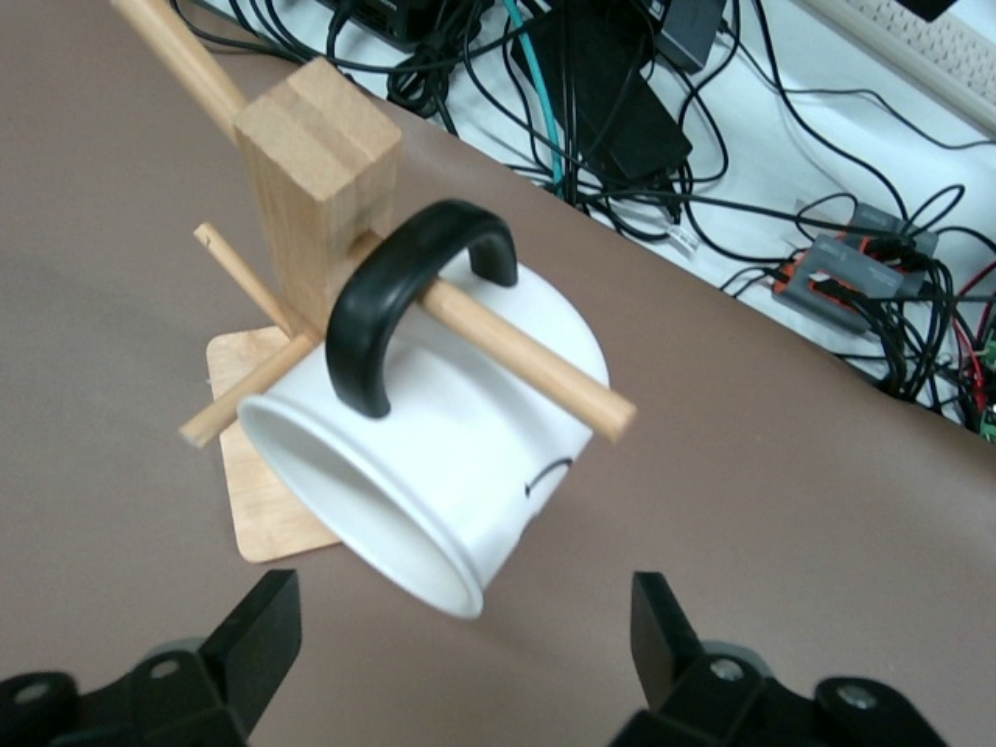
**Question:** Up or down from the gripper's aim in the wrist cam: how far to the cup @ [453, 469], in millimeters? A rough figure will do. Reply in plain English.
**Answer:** Estimate: 39 mm up.

